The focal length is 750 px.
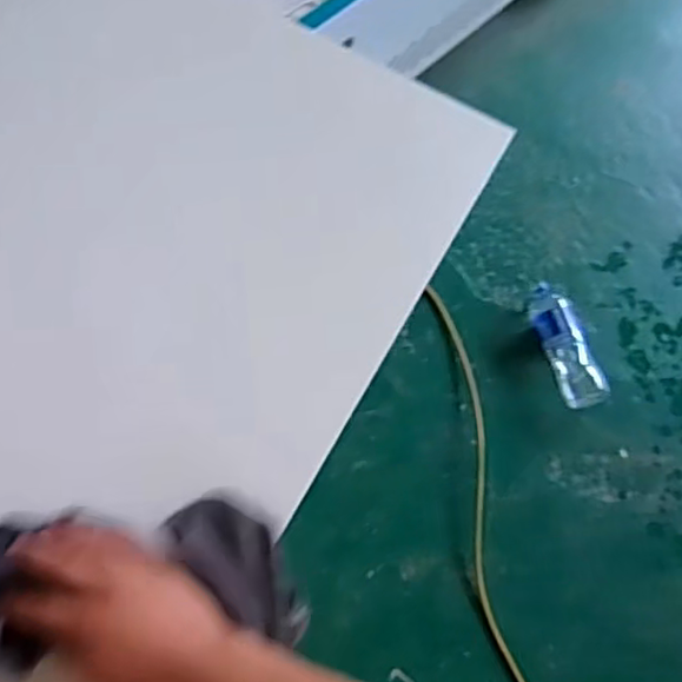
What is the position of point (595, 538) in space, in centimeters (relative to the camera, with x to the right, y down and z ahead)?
(50.6, 40.6, 160.5)

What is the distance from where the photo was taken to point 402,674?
55.07 inches

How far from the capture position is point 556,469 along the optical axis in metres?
1.66

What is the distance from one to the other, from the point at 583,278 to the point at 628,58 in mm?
763

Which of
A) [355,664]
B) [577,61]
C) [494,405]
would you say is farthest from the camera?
[577,61]

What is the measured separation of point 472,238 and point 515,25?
76.9 centimetres

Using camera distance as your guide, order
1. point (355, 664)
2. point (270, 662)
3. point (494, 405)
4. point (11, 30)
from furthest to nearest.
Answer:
point (494, 405) → point (355, 664) → point (11, 30) → point (270, 662)

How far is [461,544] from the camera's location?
154.5cm

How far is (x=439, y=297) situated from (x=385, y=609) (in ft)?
2.31

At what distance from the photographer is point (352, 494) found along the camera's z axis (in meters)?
1.53

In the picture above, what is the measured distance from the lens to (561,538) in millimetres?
1590

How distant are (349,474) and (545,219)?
0.84 metres

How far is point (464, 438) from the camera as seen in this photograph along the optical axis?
5.342 feet

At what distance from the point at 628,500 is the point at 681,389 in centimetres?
31.1

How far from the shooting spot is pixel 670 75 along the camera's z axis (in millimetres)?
2203

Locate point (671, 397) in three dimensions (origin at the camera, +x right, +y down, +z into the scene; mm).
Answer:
(719, 129, 1780)

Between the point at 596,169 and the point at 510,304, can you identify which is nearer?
the point at 510,304

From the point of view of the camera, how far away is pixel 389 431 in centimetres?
160.4

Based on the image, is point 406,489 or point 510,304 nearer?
point 406,489

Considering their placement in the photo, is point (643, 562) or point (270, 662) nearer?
point (270, 662)

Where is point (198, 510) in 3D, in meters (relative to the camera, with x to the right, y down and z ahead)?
(-0.106, 0.125, 0.535)

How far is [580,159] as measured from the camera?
78.36 inches

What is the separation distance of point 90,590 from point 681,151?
2.02 meters
